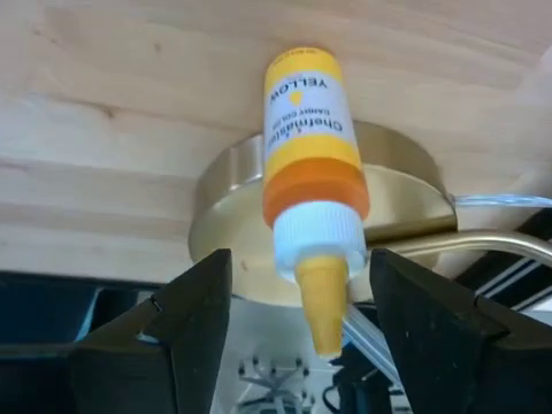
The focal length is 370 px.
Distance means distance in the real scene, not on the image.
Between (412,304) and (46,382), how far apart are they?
7.2 cm

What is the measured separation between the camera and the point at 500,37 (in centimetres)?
15.2

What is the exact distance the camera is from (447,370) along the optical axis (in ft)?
0.233

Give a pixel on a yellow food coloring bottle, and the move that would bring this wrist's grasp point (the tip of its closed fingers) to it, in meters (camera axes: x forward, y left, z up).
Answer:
(303, 115), offset (0.018, 0.001, 0.049)

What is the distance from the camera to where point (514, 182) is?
226 millimetres

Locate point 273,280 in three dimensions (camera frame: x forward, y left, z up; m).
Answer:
(0.240, 0.002, -0.047)

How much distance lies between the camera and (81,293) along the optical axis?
1.055ft

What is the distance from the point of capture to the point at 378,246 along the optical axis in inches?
8.58

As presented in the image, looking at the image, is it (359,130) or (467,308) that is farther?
(359,130)

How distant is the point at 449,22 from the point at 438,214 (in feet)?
0.311

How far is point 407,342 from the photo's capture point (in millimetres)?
87

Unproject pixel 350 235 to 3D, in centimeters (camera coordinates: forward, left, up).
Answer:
(10.6, -2.1, -0.8)

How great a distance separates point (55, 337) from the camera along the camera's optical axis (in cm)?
31.4

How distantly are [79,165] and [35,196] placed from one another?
4.7cm

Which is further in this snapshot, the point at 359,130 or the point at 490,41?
the point at 359,130

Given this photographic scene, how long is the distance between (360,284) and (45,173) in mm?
207

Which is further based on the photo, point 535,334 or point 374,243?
point 374,243

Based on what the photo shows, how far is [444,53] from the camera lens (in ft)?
0.518
